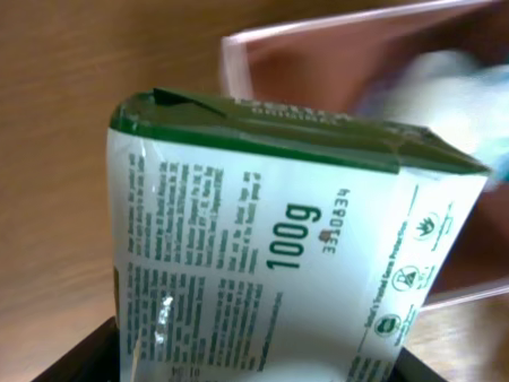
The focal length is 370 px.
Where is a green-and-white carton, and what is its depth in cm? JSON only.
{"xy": [290, 207], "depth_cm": 5.0}
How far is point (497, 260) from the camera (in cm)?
28.4
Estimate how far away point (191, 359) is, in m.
0.063
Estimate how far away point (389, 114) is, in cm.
23.1
